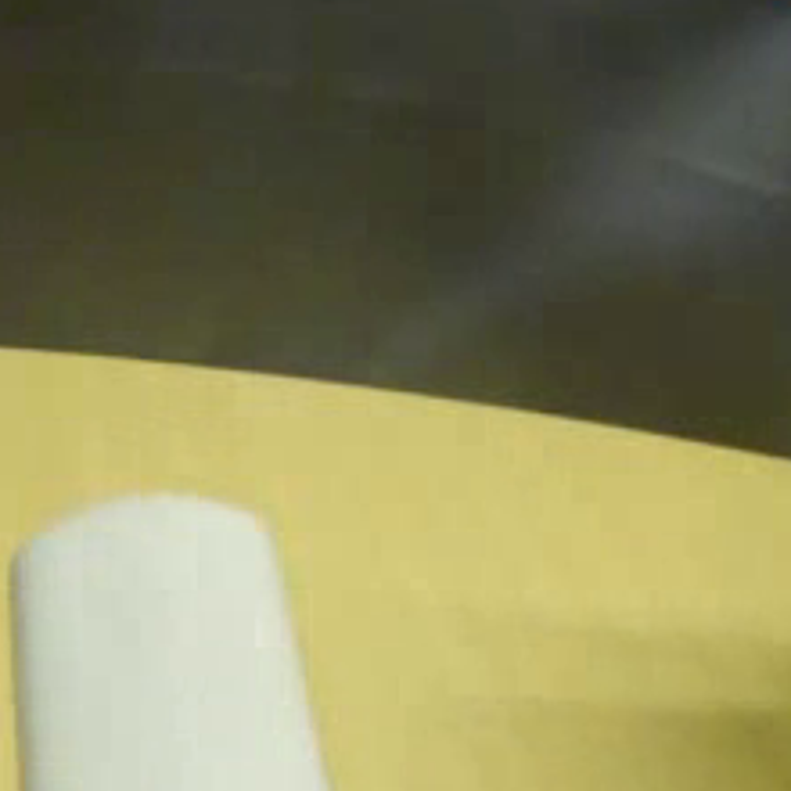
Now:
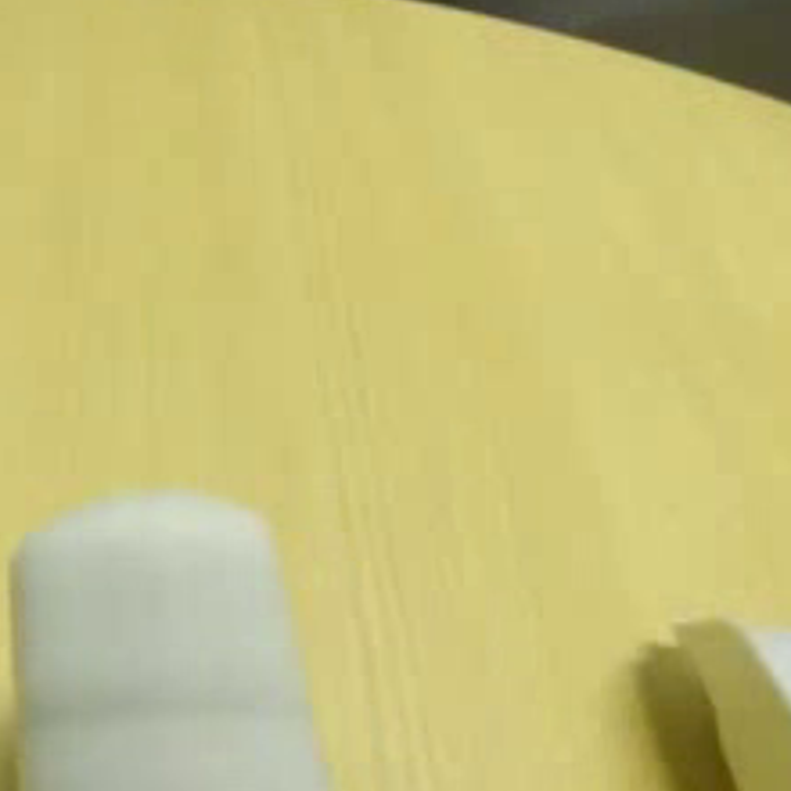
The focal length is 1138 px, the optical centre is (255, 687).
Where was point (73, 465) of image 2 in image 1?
out of view
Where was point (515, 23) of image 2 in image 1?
[332, 378]
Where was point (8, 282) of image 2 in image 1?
out of view
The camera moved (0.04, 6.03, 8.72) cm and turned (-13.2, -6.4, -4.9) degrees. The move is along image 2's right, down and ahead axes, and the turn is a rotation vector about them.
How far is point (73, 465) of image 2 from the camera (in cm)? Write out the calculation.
Match in image 1: out of view, so can't triangulate
Depth ≈ 25.3 cm
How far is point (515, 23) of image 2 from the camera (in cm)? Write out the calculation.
Match in image 1: (332, 378)
Lens distortion: too large to triangulate
Depth ≈ 52.9 cm
